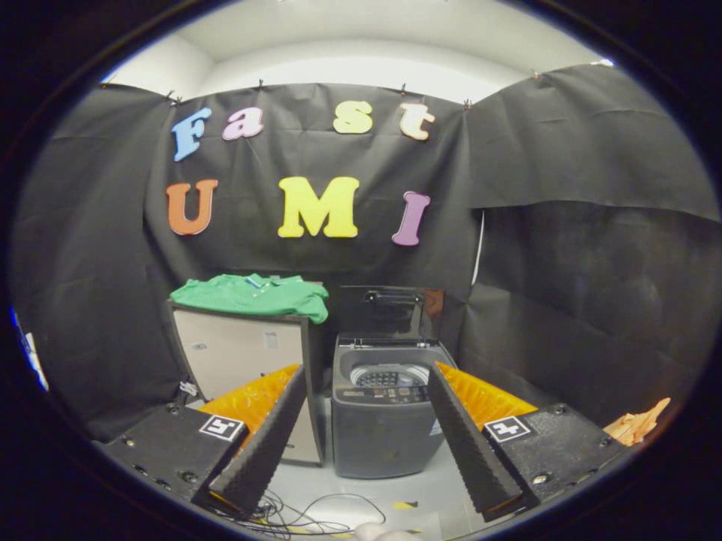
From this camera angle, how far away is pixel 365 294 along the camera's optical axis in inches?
31.00

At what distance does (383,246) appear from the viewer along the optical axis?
114.6 cm

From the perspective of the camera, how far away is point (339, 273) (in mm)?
1152

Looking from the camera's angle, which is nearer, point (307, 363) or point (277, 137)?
point (307, 363)

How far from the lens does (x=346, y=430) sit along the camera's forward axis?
1.839ft

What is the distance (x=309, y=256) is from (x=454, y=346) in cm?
92.3

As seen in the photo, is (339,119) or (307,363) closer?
(307,363)

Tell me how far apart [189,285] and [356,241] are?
2.486 feet

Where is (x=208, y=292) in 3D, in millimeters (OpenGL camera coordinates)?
(-401, -65, -543)

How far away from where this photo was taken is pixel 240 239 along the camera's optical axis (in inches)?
40.32

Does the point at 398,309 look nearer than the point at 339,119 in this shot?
Yes

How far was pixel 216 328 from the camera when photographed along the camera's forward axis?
1.593ft

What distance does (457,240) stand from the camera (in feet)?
3.672

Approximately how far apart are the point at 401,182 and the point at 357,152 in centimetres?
27.1

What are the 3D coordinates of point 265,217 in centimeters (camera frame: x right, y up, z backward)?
(-43.5, 27.5, -101.4)

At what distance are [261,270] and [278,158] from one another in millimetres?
610

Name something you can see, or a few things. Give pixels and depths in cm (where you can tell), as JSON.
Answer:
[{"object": "pale cabinet", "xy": [238, 353], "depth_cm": 50.5}, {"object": "orange cloth", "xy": [637, 426]}, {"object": "small grey top-loading washing machine", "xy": [381, 420], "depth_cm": 52.7}, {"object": "green garment", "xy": [253, 294], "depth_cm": 57.6}]

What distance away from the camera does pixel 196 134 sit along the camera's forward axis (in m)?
0.827
